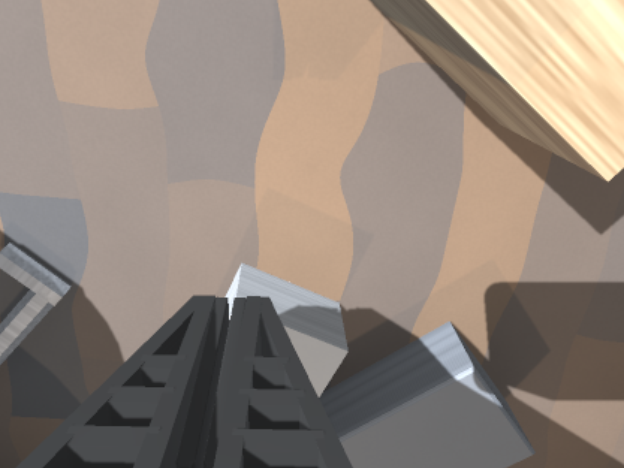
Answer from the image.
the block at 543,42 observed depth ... 2.8 inches
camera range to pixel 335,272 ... 5.2 inches
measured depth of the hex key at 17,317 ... 5.0 inches
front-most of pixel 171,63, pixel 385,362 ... pixel 171,63
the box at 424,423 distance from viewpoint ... 5.0 inches
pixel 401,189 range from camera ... 4.9 inches
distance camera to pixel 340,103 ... 4.6 inches
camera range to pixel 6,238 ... 4.9 inches
